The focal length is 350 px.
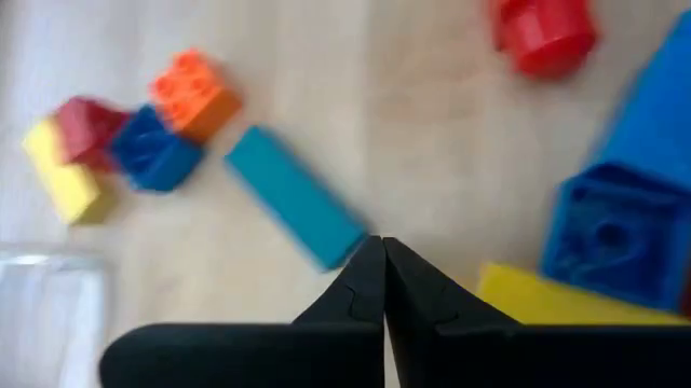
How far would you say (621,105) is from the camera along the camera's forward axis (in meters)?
0.12

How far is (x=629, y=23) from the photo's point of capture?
0.12 m

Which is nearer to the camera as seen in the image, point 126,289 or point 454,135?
point 454,135

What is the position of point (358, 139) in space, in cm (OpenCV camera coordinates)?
(0.5, -2.6, 15.5)

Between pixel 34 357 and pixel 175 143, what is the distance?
0.543 feet

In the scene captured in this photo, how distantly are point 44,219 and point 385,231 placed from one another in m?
0.22

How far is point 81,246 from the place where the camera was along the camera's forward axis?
204 mm

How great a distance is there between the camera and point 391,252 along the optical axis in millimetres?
92

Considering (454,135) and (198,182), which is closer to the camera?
(454,135)

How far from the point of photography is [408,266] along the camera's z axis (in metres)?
0.08

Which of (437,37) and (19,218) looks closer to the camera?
(437,37)

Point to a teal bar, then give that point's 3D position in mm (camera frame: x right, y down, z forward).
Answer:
[294, 196], at (-23, 0, 147)

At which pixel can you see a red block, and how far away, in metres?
(545, 33), 0.110 metres

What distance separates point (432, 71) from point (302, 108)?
0.06 meters

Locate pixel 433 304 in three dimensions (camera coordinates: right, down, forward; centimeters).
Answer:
(1.6, 2.0, 6.5)

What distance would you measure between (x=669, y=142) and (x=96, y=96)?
0.901ft

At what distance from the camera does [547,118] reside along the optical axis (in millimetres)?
131

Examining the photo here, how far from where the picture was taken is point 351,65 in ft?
0.52

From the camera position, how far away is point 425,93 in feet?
0.48
